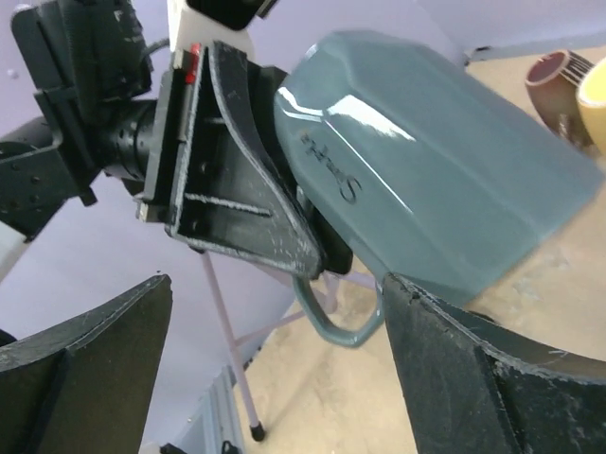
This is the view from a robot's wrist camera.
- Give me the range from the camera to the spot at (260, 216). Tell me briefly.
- Its depth is about 18.9 cm.
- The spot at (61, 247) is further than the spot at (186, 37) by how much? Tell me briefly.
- That's about 45.7 cm.
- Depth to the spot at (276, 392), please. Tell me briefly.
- Its depth is about 63.2 cm.
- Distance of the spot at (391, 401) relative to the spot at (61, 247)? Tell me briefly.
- approx 56.8 cm
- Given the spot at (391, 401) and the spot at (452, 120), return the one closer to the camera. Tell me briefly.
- The spot at (452, 120) is nearer.
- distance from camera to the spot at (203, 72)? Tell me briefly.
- It's about 19.7 cm away.
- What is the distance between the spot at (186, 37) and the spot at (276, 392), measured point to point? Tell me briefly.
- I get 55.4 cm.
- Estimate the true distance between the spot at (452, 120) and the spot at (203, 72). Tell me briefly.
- About 12.0 cm.
